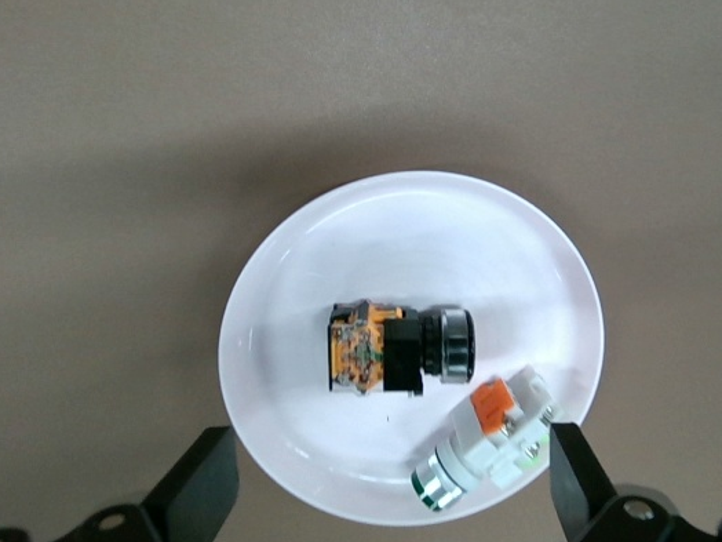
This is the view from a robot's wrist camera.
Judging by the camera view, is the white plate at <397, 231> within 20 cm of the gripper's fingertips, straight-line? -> yes
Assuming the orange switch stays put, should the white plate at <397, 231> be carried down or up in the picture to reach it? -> down
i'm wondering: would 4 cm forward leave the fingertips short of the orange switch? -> yes
